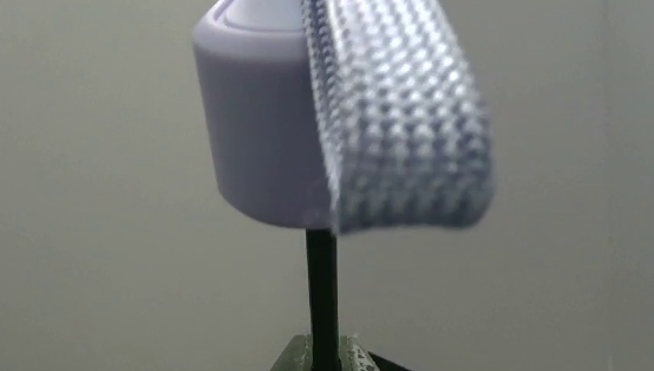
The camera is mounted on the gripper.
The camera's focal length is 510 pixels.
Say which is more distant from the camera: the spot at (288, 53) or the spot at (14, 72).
spot at (14, 72)
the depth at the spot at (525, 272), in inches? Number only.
27.5
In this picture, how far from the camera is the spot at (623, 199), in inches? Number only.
26.0
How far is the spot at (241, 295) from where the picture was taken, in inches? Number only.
26.1
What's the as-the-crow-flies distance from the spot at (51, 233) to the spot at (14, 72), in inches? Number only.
7.5
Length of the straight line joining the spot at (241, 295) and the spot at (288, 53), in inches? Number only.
24.4
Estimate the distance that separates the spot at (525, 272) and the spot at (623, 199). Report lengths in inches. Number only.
6.2
